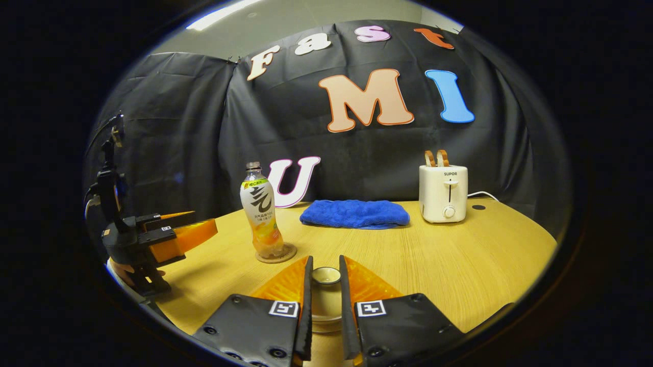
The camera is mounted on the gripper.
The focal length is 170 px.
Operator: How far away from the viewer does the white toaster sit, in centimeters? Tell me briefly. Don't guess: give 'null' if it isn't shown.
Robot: Close to 34.7 cm.
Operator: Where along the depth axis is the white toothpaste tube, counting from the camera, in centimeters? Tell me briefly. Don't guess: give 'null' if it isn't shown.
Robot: null
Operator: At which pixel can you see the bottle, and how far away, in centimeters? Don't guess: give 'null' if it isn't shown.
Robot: [262, 216], 26.5 cm
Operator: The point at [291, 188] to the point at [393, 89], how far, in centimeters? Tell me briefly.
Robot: My estimate is 75.3 cm.
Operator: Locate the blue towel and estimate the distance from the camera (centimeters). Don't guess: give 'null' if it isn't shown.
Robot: [354, 213], 49.7 cm
